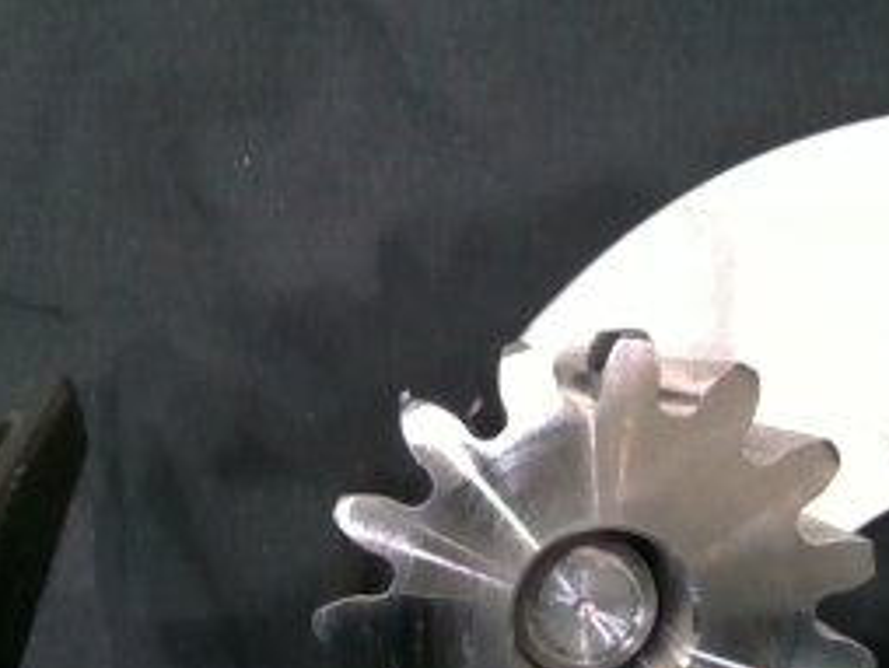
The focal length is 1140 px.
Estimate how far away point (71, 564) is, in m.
0.138
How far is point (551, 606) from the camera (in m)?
0.104
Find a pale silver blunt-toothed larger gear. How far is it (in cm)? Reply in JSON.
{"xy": [596, 641], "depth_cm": 10.4}
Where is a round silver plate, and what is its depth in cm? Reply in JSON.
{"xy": [887, 260], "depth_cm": 12.9}
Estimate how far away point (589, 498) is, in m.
0.101
